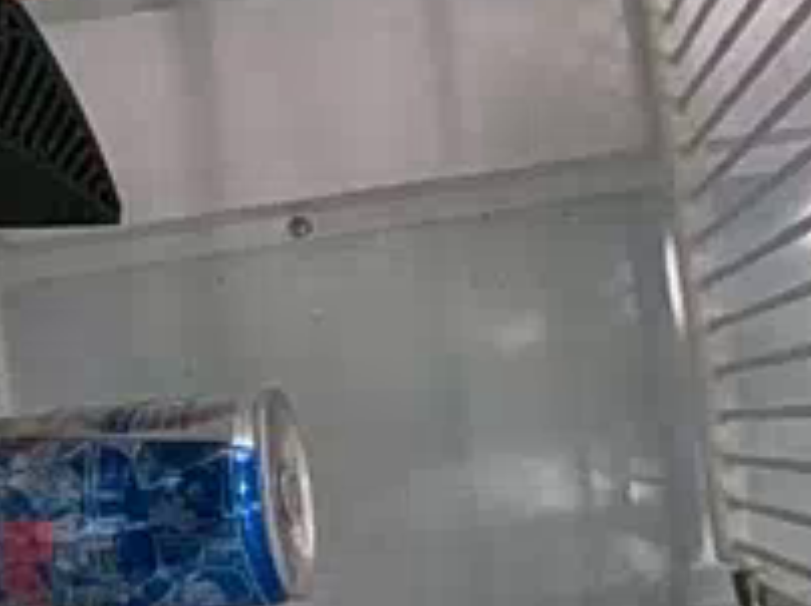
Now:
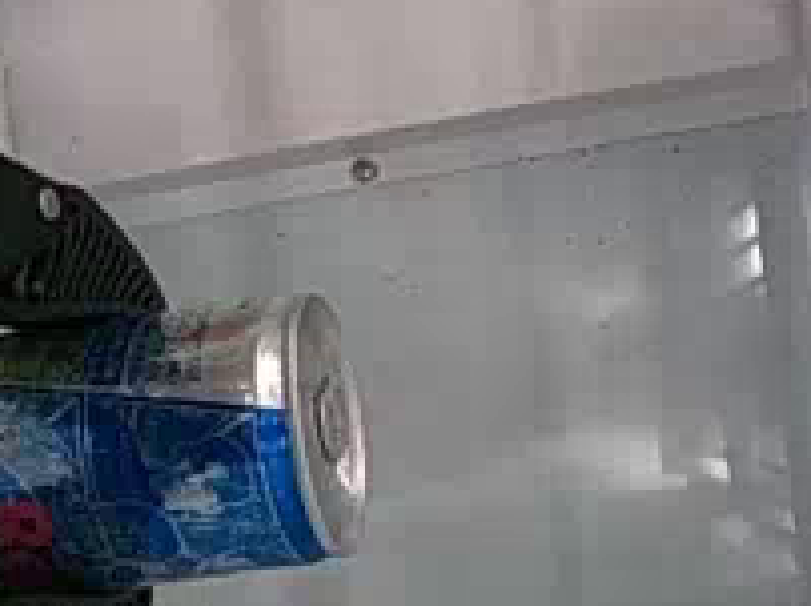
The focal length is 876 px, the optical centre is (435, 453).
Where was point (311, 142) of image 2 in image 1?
[255, 204]
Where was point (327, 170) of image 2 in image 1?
[268, 227]
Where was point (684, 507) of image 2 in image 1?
[577, 516]
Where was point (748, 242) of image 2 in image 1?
[624, 294]
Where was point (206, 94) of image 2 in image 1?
[163, 160]
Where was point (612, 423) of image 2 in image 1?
[511, 443]
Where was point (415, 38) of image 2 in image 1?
[345, 120]
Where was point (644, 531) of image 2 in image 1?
[539, 533]
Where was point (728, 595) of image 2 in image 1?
[608, 586]
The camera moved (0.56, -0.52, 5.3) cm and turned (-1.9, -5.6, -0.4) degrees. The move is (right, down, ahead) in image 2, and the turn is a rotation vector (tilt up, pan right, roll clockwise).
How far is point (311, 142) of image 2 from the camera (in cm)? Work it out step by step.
Same point in image 1: (255, 204)
Lens distortion: small
Without the rotation = (255, 204) rotated by (1.9, 5.6, 0.4) degrees = (343, 175)
Parallax in y = 175 - 142 = 33 px
Pixels from centre = 175 - 453 = -278 px
Depth = (focal length · move down - pixels from centre · move ahead) / parallax = (876 · (-0.52) - (-278) · 5.3) / 33 = (-455.52 - (-1473.4)) / 33 = 1017.88 / 33 = 30.8 cm
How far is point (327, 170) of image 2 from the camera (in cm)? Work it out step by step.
Same point in image 1: (268, 227)
Lens distortion: small
Without the rotation = (268, 227) rotated by (1.9, 5.6, 0.4) degrees = (356, 198)
Parallax in x = 356 - 327 = 29 px
Pixels from centre = 356 - 435 = -79 px
Depth = (focal length · move right - pixels from centre · move ahead) / parallax = (876 · 0.56 - (-79) · 5.3) / 29 = (490.56 - (-418.7)) / 29 = 909.26 / 29 = 31.4 cm
